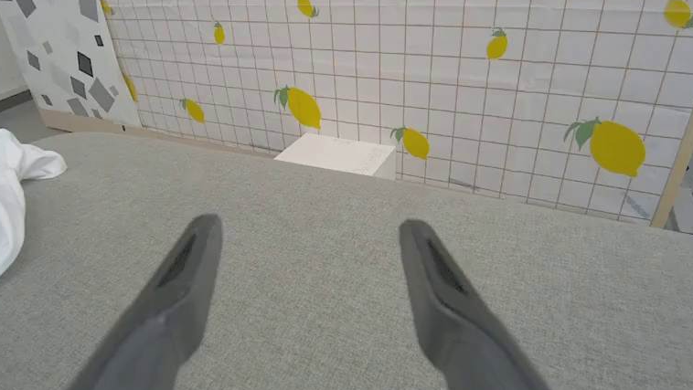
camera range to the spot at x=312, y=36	906 millimeters.
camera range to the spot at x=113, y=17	1115 millimeters.
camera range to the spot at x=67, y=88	1363 millimeters.
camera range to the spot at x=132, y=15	1083 millimeters.
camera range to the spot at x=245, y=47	989 millimeters.
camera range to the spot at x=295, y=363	226 millimeters.
